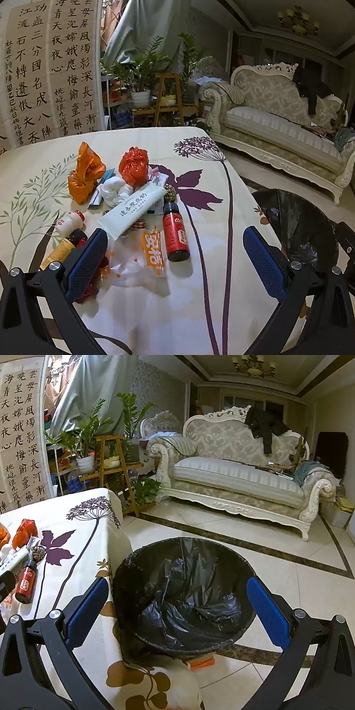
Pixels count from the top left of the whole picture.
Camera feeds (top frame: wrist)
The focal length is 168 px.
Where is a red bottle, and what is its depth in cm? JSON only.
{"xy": [175, 235], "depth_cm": 17.0}
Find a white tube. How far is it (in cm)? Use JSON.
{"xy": [133, 209], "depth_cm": 18.8}
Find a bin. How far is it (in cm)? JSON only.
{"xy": [298, 227], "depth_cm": 35.5}
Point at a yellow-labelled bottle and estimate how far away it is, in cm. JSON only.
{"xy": [63, 249], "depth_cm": 14.3}
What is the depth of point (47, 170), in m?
0.29
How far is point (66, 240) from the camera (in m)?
0.15
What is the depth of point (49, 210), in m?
0.21
